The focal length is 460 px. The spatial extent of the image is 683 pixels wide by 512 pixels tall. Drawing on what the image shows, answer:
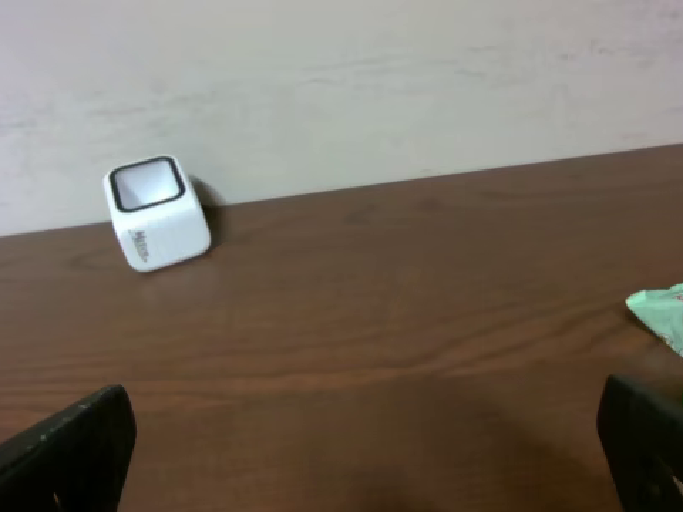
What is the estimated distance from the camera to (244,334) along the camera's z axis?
0.385m

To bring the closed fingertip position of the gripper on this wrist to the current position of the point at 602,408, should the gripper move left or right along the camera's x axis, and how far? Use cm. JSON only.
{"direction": "right", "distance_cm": 5.0}

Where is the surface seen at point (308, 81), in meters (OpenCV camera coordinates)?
(-0.039, -0.206, 0.546)

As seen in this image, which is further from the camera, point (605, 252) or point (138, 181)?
point (138, 181)

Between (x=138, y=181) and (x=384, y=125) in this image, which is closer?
(x=138, y=181)

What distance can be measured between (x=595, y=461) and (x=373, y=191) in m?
0.408

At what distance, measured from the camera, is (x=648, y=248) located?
1.324 ft

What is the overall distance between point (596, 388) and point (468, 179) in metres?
0.346

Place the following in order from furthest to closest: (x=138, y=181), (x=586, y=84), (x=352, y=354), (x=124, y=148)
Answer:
1. (x=124, y=148)
2. (x=586, y=84)
3. (x=138, y=181)
4. (x=352, y=354)

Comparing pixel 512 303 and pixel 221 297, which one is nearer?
pixel 512 303

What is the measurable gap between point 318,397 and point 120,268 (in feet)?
1.028

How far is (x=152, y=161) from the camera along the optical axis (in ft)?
1.758

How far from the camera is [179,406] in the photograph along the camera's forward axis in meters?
0.329

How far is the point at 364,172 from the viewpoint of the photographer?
60.2 centimetres

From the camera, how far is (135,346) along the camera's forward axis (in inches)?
15.46

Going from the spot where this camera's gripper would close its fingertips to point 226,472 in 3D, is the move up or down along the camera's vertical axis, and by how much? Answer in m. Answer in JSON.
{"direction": "down", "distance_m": 0.095}

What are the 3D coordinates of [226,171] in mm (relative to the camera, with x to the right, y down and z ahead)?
(-147, -109, 601)

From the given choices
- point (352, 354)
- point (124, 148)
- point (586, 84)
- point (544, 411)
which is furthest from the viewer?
point (124, 148)

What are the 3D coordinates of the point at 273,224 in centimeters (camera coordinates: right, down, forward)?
(-8.0, -3.8, 55.4)

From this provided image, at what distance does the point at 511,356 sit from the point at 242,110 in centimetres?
42.1

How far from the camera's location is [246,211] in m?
0.594

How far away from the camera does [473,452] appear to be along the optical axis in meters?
0.263

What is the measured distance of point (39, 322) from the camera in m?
0.448

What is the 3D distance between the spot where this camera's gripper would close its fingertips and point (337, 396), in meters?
0.227

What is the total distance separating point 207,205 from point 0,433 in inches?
13.98

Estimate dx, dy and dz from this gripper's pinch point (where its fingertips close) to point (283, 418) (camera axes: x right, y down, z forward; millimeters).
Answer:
(-41, 73, 211)

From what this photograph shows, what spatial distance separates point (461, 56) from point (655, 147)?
11.56 inches
